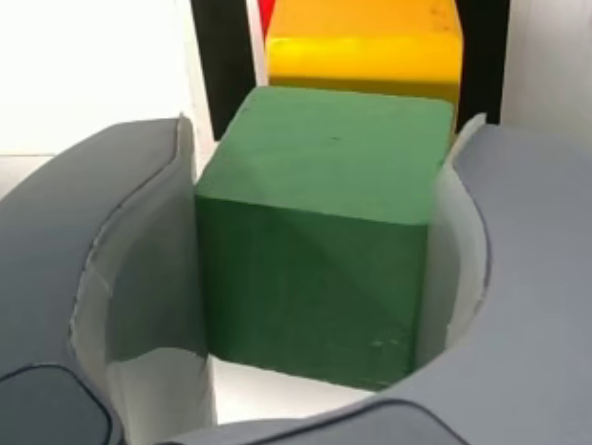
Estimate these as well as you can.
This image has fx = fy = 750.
[INFO] greater camera distance (the surface at (547, 111), the surface at (367, 18)): surface at (547, 111)
[INFO] point-to-point distance the surface at (281, 251)–the surface at (151, 60) (centimetres): 15.4
[INFO] sensor-to-surface at (281, 251) distance (centimetres): 11.6
[INFO] depth to the surface at (367, 111) (centimetres): 13.5
